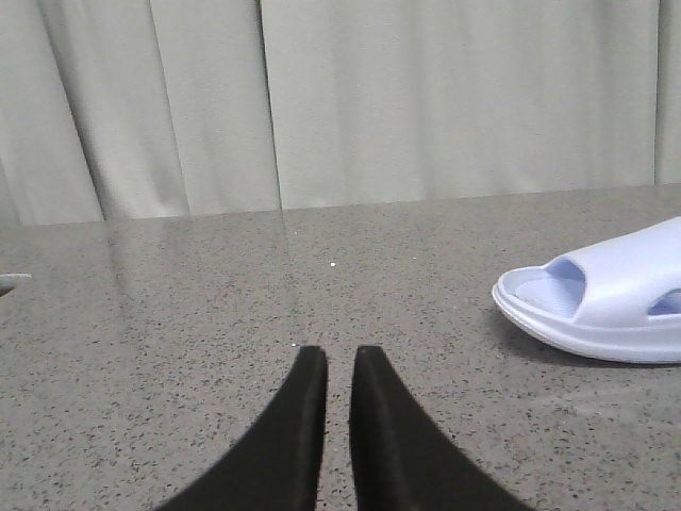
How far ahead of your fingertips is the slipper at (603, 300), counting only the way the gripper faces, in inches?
6.1 inches
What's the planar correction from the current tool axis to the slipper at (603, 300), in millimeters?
right 144 millimeters and down 61 millimeters
